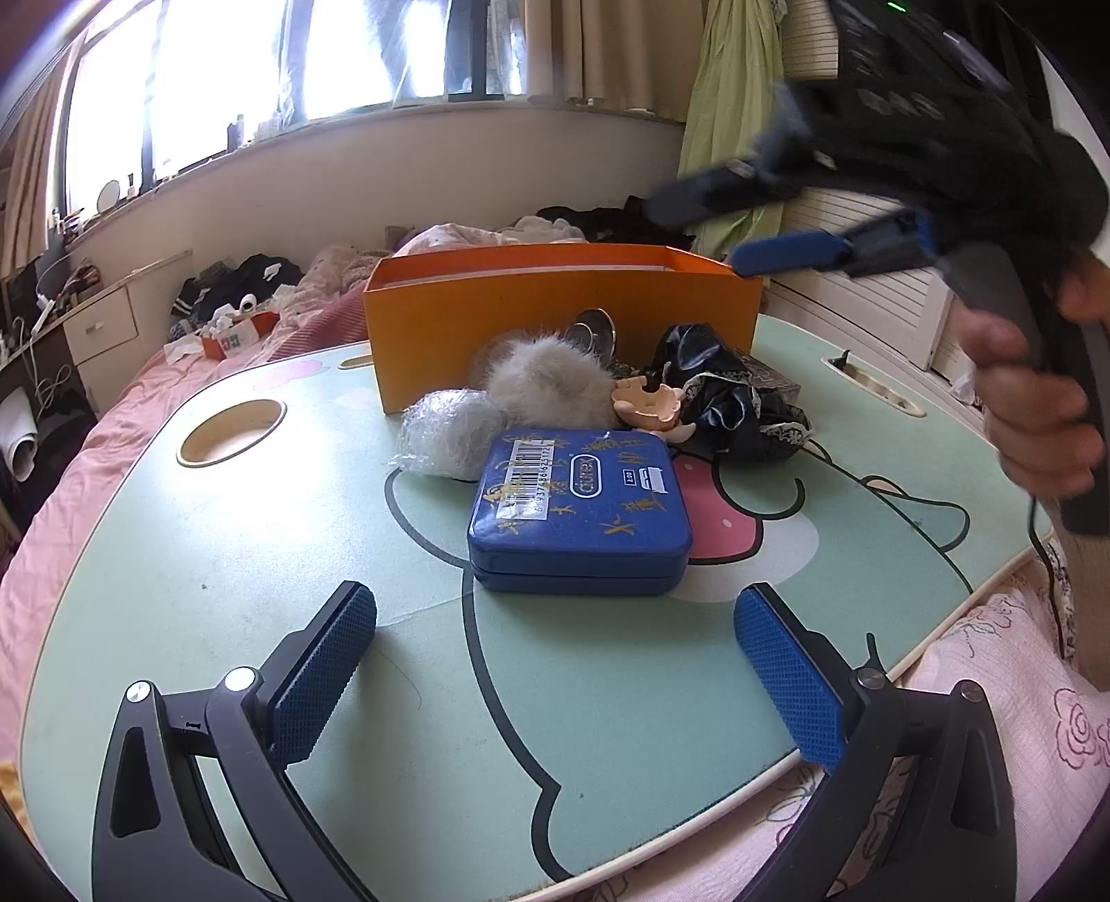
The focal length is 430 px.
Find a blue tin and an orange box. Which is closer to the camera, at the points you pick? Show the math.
Blue tin: pixel (576, 512), depth ~ 12.4 cm
Orange box: pixel (433, 308), depth ~ 18.9 cm
Depths: 12.4 < 18.9
Closer to the camera: blue tin
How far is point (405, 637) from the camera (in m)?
0.111
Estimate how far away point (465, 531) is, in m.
0.148
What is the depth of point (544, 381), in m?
0.165
